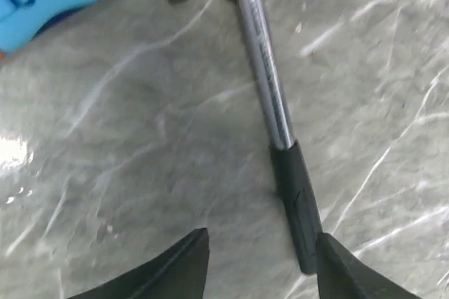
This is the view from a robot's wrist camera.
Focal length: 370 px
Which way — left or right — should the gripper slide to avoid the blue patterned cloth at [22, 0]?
Right.

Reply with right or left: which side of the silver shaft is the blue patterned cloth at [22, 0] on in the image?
Left.

